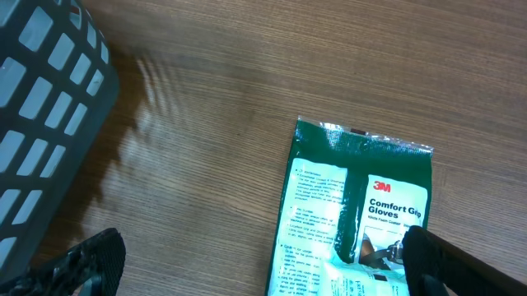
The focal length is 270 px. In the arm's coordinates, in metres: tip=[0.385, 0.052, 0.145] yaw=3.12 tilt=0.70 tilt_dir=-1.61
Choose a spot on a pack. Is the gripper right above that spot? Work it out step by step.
Pack: pixel (357, 189)
Where the gripper would land: (259, 226)
Gap right in the image ≈ 0.088 m
Gap up in the image ≈ 0.034 m
Image right, in the arm's axes = (cos(yaw), sin(yaw)) = (cos(3.12), sin(3.12)) = (-1.000, 0.022)
Image up, in the arm's axes = (-sin(yaw), cos(yaw)) = (-0.022, -1.000)
Move = gap right × image right + gap up × image up = 0.088 × (-1.000, 0.022) + 0.034 × (-0.022, -1.000) = (-0.089, -0.032) m
Goal = tip + move = (0.385, 0.052) + (-0.089, -0.032) = (0.296, 0.020) m
Length of the move = √((-0.089)² + (-0.032)²) = 0.095 m
Lined up (within 0.02 m)? 0.095 ≥ 0.02, so no
